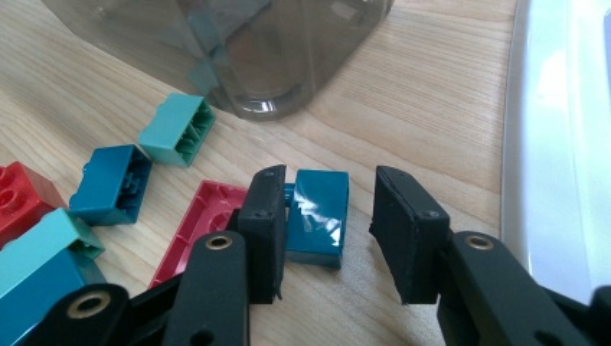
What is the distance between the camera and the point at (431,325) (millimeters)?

~99 mm

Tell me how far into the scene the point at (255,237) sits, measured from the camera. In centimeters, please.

~7.1 cm

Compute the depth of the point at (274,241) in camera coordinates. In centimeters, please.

~7.2 cm

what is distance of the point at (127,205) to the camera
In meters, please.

~0.133 m

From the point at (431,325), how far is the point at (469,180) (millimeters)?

~57 mm

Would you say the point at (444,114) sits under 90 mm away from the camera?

No

